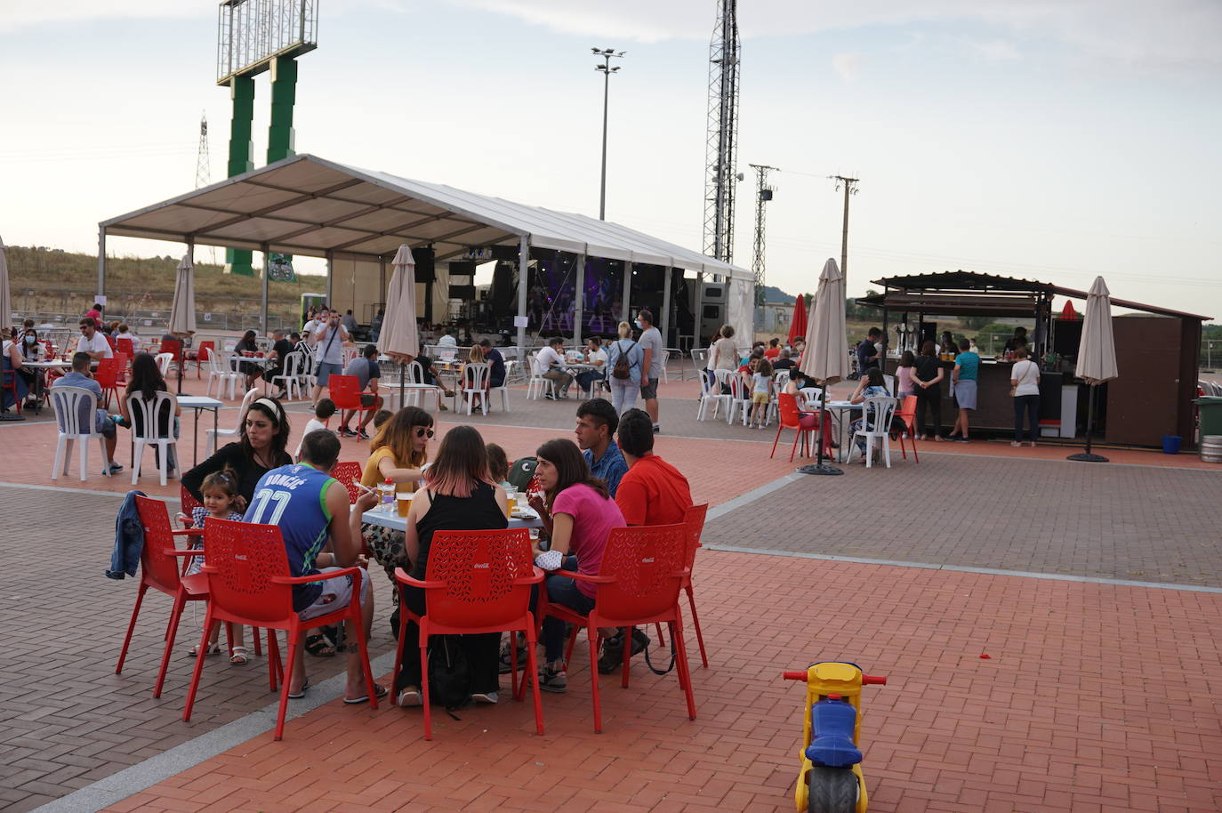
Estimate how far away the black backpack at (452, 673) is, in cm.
494.1
